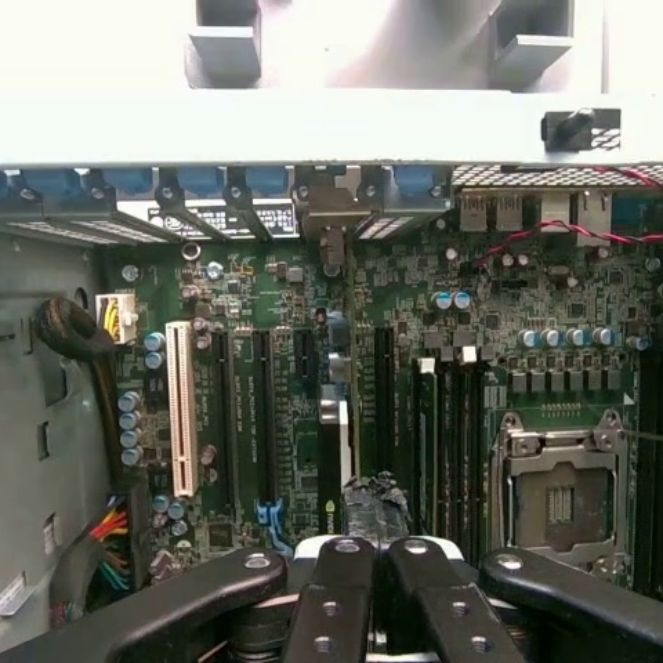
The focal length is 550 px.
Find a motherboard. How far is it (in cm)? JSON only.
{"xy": [434, 379], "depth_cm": 25.1}
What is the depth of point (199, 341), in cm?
26.5
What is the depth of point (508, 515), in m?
0.290
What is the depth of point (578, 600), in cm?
8.9
